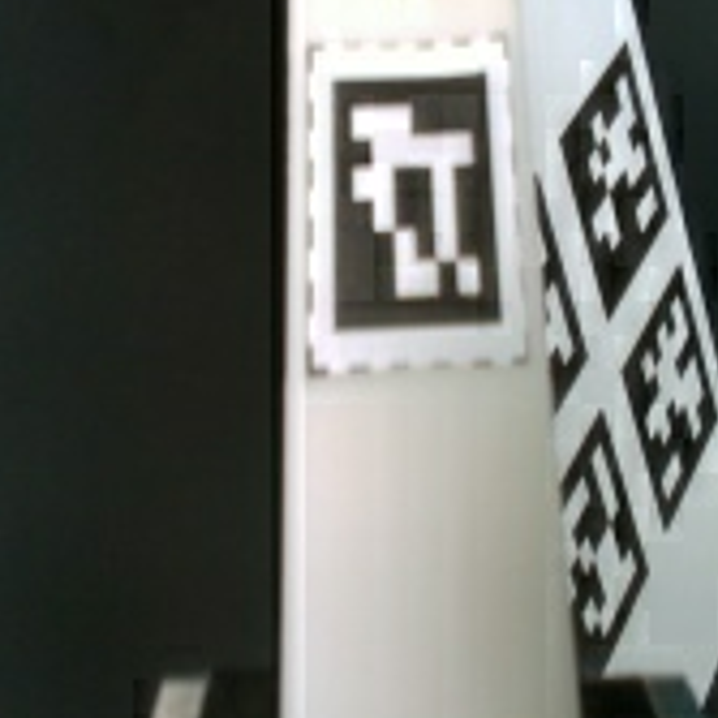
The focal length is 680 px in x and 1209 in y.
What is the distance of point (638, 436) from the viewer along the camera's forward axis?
28.2cm

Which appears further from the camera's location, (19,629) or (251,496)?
(251,496)

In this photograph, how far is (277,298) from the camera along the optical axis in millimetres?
201

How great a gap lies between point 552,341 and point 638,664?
89 mm

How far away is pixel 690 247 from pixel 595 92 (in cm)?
6.9

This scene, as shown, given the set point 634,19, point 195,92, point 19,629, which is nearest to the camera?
point 19,629

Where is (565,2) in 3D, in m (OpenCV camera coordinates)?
(0.081, -0.079, 0.265)

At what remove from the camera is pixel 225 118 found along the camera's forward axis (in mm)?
194

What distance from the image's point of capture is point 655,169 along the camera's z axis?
0.954 feet

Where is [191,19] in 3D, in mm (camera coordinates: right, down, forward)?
(-46, -53, 190)

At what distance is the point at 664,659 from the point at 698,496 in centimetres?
4.6

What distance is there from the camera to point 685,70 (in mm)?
304

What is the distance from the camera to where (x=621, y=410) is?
277mm

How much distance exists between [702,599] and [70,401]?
26.6 cm

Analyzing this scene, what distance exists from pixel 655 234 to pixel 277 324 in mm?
178

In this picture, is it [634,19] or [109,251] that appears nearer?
[109,251]

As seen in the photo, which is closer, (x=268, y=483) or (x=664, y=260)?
(x=268, y=483)

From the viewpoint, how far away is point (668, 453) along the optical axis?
29.2 cm

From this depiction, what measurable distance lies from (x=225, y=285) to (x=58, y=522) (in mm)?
55

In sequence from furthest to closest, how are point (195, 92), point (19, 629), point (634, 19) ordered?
point (634, 19) > point (195, 92) > point (19, 629)

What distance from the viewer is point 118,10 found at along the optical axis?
18.0 cm

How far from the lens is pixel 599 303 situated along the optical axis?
0.892 feet

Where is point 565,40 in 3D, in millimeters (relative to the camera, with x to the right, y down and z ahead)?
(81, -70, 265)
